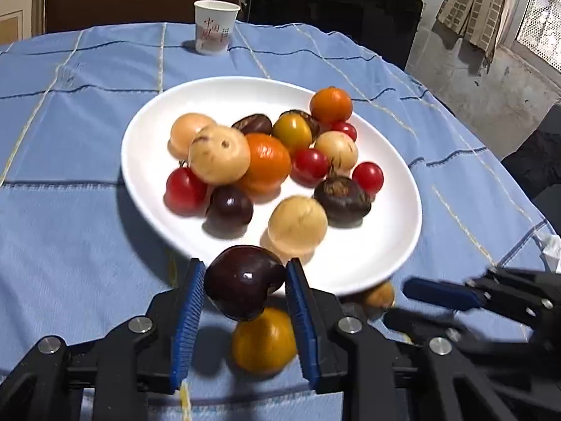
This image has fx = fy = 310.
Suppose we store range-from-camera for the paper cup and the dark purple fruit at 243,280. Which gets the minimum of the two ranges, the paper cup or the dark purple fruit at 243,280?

the dark purple fruit

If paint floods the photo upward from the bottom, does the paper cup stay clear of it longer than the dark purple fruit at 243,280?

yes

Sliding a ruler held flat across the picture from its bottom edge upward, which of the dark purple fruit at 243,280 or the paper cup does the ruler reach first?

the dark purple fruit

